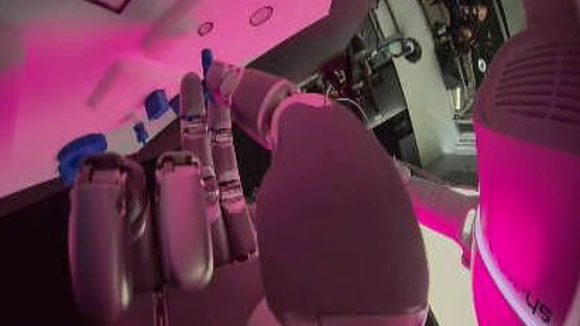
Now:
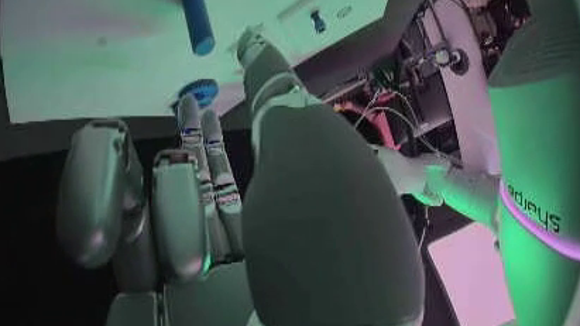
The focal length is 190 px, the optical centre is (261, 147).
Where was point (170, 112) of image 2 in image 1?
[64, 170]
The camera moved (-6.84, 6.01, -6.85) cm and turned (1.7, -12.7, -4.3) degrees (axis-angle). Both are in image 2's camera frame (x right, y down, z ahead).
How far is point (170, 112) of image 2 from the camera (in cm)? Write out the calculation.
Match in image 1: (64, 170)
Lens distortion: too large to triangulate
Depth ≈ 29.4 cm
